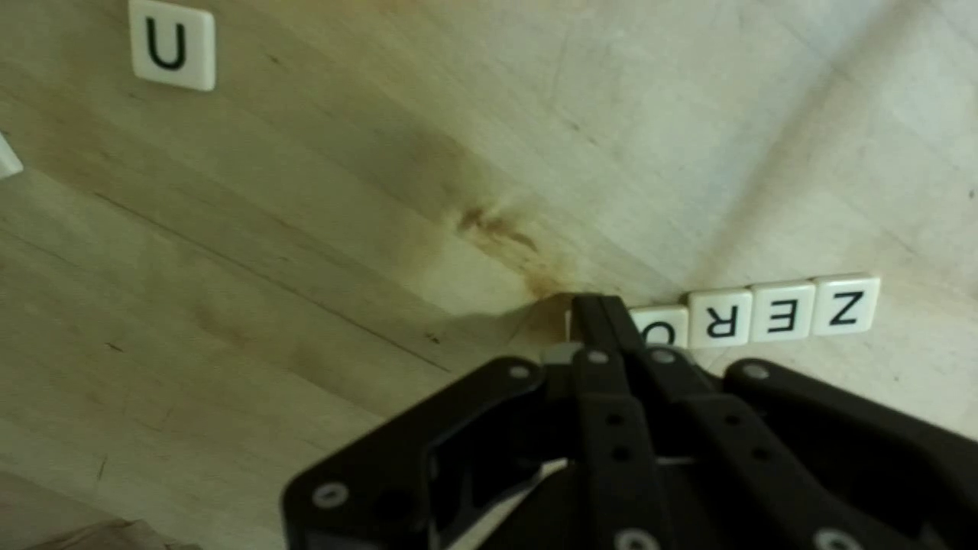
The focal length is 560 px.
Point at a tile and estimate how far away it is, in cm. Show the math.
Position in the image: (171, 29)
Opposite edges: (131, 45), (215, 45)
Size in pixels = 215 − 131 = 84 px
Real size ≈ 2.0 cm
Depth = focal length × real size / size in pixels = 560 × 2.0 / 84 = 13.3 cm
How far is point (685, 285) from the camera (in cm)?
17.1
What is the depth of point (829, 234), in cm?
16.5
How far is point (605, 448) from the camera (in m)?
0.089
